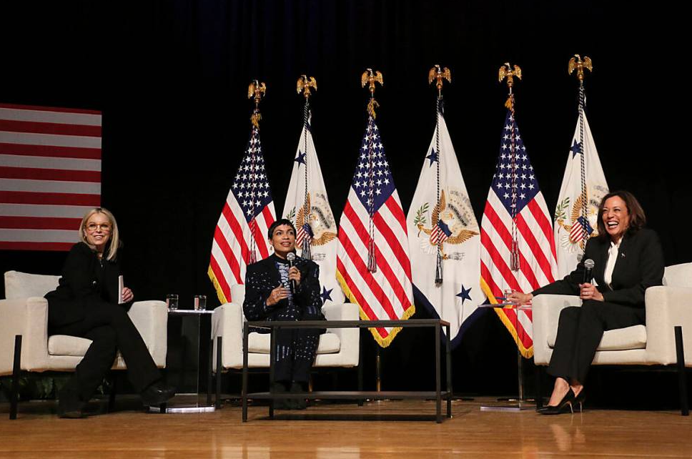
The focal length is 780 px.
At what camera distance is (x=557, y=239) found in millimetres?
5009

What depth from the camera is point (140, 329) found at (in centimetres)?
402

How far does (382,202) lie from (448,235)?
0.52 m

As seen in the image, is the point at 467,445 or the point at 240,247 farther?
the point at 240,247

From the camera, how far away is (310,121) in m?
5.75

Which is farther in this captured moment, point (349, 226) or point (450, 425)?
point (349, 226)

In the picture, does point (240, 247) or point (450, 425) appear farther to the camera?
point (240, 247)

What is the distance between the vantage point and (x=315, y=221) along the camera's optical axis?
5.32 metres

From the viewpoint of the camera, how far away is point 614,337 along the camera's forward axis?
3.67m

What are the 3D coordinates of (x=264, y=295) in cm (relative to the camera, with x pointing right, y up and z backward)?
(-45, -36, -426)

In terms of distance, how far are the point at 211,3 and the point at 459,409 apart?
11.9 ft

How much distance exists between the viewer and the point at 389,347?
5.56 m

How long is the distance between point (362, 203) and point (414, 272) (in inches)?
23.9

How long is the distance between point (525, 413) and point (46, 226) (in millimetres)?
3537

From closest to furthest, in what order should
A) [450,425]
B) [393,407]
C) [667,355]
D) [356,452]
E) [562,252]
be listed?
[356,452], [450,425], [667,355], [393,407], [562,252]

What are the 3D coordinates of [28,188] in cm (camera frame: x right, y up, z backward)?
(-222, 29, -543)

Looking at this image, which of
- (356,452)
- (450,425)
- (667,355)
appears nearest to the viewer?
(356,452)

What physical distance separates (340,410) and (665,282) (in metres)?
1.90

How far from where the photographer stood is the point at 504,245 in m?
5.10

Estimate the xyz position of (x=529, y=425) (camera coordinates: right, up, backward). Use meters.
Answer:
(0.70, -0.74, -2.94)

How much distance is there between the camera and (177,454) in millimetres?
2105

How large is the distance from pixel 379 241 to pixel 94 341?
2156mm

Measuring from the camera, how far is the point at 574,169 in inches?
201
